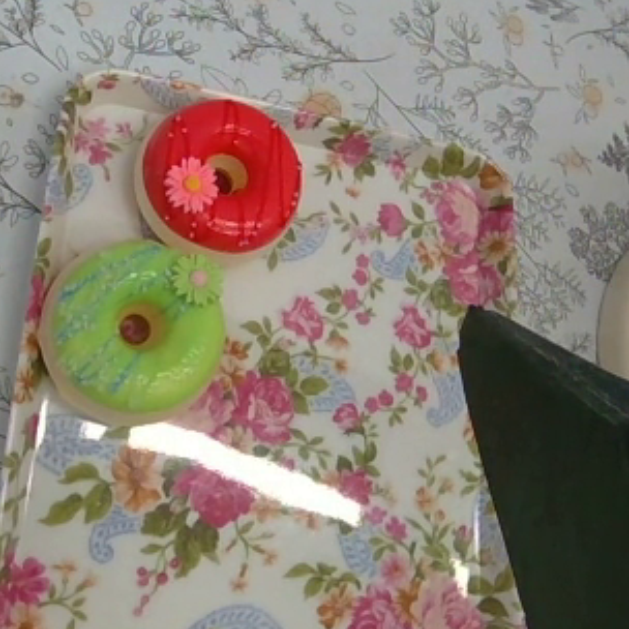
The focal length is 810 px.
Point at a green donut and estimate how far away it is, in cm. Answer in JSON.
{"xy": [135, 323], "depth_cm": 29.5}
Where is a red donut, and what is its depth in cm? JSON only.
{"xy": [218, 168], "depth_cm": 32.4}
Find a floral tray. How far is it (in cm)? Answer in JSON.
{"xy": [282, 551], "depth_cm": 31.7}
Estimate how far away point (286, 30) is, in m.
0.386
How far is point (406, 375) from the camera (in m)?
0.355
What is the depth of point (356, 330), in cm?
35.2
